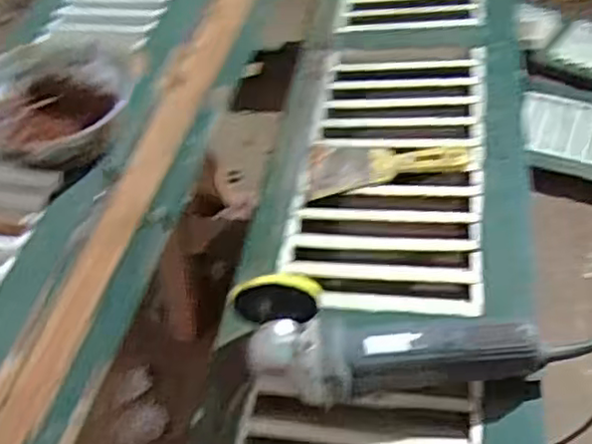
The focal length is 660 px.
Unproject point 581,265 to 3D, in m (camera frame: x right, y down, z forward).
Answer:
(0.720, 0.109, 1.664)

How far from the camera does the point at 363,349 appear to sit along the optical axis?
0.597m

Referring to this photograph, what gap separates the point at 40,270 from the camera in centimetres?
72.4

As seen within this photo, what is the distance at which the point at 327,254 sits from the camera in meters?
0.774

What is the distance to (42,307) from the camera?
2.339 ft

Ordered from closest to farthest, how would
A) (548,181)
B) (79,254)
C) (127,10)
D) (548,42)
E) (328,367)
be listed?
(328,367), (79,254), (127,10), (548,181), (548,42)

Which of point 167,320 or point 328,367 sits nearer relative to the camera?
point 328,367

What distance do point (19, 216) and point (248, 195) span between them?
110.3 centimetres

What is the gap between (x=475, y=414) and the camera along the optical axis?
60.5 cm

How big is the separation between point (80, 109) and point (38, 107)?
5.6 cm

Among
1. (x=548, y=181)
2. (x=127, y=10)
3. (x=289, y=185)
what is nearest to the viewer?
(x=289, y=185)

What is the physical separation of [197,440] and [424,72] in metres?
0.611

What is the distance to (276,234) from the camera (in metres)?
0.800

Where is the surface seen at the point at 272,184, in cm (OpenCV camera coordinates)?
(-3.0, -4.7, 84.3)

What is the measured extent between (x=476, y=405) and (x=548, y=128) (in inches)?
57.43

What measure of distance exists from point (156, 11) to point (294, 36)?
30.6 centimetres

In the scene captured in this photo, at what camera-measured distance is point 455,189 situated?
805 mm

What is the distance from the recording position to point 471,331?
23.69 inches

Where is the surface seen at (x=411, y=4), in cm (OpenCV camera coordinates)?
(19.1, -36.1, 109.7)

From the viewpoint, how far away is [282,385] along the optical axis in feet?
2.102

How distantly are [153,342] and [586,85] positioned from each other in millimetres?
1535

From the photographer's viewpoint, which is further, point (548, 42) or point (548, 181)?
point (548, 42)

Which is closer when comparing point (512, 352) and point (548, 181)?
point (512, 352)
